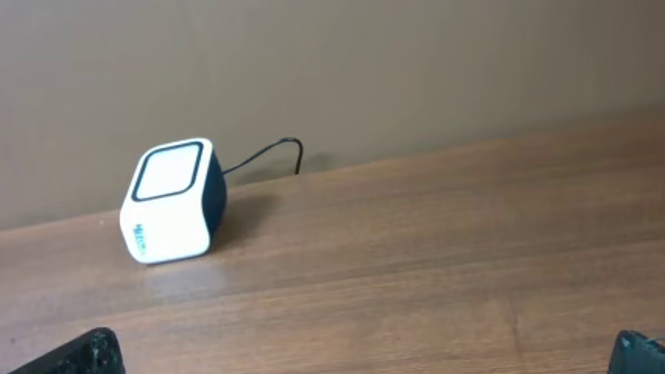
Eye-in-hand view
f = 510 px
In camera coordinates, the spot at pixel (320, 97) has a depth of 63 centimeters.
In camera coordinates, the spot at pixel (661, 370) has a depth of 8 centimeters.
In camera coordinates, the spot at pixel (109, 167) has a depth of 70 centimeters.
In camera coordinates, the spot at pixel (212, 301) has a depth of 46 centimeters.
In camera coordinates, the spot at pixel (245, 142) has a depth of 66 centimeters.
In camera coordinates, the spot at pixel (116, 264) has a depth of 56 centimeters.
